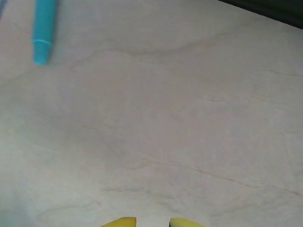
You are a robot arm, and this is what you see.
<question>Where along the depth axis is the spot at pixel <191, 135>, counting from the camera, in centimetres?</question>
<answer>Close to 33.2 centimetres.</answer>
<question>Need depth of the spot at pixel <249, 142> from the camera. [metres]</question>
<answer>Depth: 0.298 metres.</answer>
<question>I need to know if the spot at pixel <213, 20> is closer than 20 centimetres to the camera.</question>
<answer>no</answer>
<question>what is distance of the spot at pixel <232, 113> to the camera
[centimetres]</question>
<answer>Maybe 31.4 centimetres.</answer>
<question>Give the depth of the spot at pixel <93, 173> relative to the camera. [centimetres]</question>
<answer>39.2 centimetres or so.</answer>
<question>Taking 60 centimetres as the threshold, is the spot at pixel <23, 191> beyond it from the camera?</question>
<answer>no</answer>
